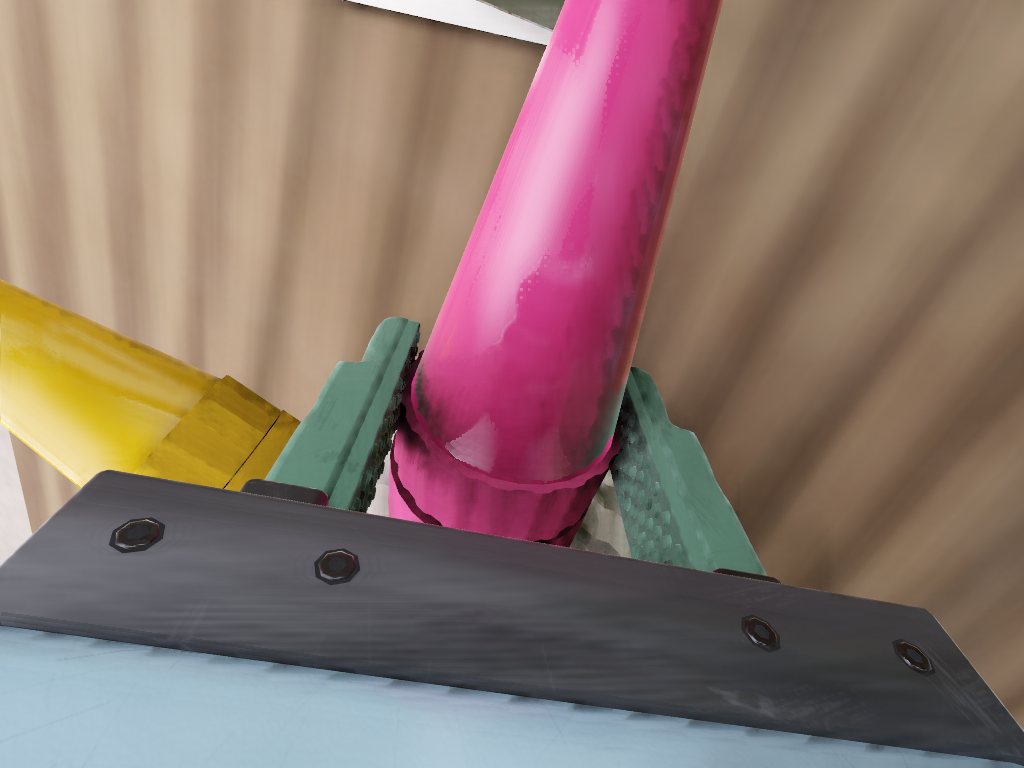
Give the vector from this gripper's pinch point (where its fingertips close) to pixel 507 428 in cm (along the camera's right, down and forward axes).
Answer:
(-0.1, 1.3, -4.5)

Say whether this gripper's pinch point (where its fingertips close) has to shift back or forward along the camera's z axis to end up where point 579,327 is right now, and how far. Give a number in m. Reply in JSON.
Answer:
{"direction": "back", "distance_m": 0.056}

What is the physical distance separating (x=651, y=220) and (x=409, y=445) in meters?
0.073

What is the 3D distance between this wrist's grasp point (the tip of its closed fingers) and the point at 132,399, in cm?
11.5

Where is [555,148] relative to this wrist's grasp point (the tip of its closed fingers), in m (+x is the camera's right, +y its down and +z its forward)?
(0.006, -0.034, -0.070)

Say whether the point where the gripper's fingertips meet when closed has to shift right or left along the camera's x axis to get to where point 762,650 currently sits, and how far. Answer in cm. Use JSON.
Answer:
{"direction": "right", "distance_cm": 2.9}

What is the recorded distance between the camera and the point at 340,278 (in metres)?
0.255

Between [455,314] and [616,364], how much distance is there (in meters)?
0.035

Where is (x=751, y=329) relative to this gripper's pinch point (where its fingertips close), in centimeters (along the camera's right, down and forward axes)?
(9.8, -1.9, 6.0)

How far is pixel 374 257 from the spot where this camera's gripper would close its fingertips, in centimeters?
12.7

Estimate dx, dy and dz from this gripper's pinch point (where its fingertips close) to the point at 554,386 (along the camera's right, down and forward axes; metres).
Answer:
(0.008, 0.004, -0.050)

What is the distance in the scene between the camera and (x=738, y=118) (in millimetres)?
185

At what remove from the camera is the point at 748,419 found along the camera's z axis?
22.8 centimetres

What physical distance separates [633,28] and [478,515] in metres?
0.097

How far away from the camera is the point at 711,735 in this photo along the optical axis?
5.0 centimetres

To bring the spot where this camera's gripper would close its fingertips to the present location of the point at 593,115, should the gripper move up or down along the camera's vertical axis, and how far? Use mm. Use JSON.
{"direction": "up", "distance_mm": 37}

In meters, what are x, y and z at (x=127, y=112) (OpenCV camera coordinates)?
(-0.185, -0.131, 0.250)

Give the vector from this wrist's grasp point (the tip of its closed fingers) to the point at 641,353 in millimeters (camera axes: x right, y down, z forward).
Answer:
(57, -10, 77)

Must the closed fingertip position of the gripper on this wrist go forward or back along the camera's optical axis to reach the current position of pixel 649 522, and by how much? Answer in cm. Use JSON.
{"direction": "back", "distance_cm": 4.6}

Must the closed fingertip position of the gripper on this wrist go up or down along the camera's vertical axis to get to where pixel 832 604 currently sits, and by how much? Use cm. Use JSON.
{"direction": "down", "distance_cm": 3.3}
